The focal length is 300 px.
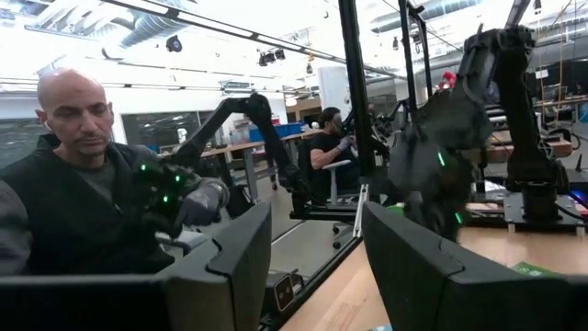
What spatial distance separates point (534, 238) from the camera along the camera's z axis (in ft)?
1.920

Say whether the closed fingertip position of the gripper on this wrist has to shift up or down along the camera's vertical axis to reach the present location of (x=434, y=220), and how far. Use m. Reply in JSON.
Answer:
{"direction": "down", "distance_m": 0.052}

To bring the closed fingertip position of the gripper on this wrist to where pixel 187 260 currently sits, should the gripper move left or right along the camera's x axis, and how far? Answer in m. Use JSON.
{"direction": "left", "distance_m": 0.033}

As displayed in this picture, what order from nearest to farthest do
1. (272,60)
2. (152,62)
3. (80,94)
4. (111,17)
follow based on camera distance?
(80,94), (111,17), (152,62), (272,60)

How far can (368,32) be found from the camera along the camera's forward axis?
15.543 ft

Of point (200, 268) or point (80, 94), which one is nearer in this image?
point (200, 268)

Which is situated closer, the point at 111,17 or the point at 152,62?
the point at 111,17

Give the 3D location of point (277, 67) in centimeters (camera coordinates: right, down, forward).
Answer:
(-27.4, -167.9, 521.7)

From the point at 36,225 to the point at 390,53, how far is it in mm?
5025

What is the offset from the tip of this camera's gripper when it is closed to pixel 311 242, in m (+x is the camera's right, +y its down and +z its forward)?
(0.179, 0.755, 2.834)

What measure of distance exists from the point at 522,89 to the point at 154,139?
476.9cm

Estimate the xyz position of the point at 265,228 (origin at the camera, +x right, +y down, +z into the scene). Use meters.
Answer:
(-0.008, 0.019, 0.088)

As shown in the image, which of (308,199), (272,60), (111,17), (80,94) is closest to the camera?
(80,94)

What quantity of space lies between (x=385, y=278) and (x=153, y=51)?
5.253 metres

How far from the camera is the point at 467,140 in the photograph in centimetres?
38.3

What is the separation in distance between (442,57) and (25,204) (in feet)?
16.970

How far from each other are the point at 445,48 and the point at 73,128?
5107 millimetres

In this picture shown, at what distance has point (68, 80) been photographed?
26.71 inches

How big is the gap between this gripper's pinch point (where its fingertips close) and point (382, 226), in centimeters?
2.7

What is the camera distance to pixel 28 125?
11.649ft

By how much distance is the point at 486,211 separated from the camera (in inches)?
27.85

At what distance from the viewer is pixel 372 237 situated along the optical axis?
95 mm

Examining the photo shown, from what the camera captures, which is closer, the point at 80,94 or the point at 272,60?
the point at 80,94

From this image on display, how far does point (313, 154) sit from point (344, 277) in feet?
6.966

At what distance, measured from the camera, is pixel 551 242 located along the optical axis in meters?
0.562

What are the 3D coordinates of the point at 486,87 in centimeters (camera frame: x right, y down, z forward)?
(28.9, -11.3, 44.1)

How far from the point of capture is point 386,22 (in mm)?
4725
